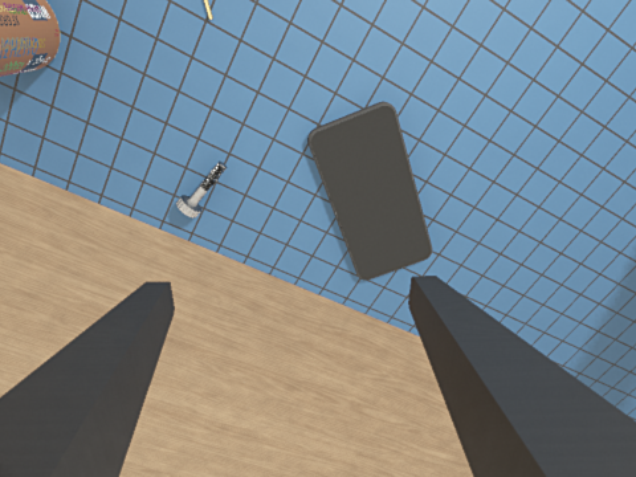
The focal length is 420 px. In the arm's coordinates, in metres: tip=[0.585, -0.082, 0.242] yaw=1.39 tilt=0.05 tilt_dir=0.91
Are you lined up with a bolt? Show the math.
Bolt: pixel (200, 192)
Where the gripper would land: (276, 146)
Error right in the image ≈ -0.059 m
Error up in the image ≈ -0.030 m
Image right, in the arm's axes = (cos(yaw), sin(yaw)) = (cos(1.39), sin(1.39)) = (0.180, 0.984)
Image up, in the arm's axes = (-sin(yaw), cos(yaw)) = (-0.984, 0.180)
Move = error right × image right + error up × image up = -0.059 × (0.180, 0.984) + (-0.030) × (-0.984, 0.180) = (0.019, -0.063) m
New position = tip + move = (0.585, -0.082) + (0.019, -0.063) = (0.604, -0.145) m
Distance to move = √(0.019² + (-0.063)²) = 0.066 m
Lined up (within 0.02 m)? 0.066 ≥ 0.02, so no
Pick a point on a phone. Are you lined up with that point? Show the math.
Phone: pixel (371, 190)
Where the gripper would land: (276, 146)
Error right in the image ≈ 0.073 m
Error up in the image ≈ -0.034 m
Image right, in the arm's axes = (cos(yaw), sin(yaw)) = (cos(1.39), sin(1.39)) = (0.180, 0.984)
Image up, in the arm's axes = (-sin(yaw), cos(yaw)) = (-0.984, 0.180)
Move = error right × image right + error up × image up = 0.073 × (0.180, 0.984) + (-0.034) × (-0.984, 0.180) = (0.047, 0.066) m
New position = tip + move = (0.585, -0.082) + (0.047, 0.066) = (0.632, -0.016) m
Distance to move = √(0.047² + 0.066²) = 0.081 m
Lined up (within 0.02 m)? 0.081 ≥ 0.02, so no
